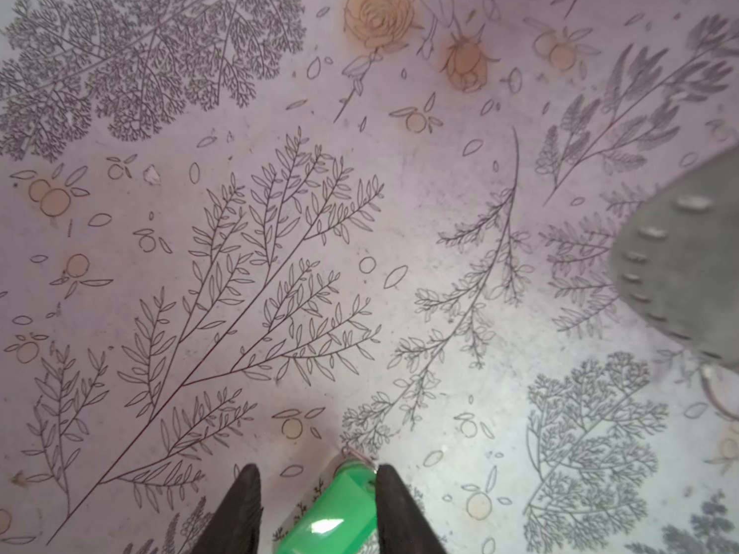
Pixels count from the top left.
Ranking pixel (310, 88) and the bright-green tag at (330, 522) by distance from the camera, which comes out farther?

pixel (310, 88)

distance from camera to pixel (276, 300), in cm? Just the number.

12.0

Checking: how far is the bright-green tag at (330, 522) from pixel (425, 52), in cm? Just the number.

16.6

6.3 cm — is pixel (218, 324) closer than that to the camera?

nope

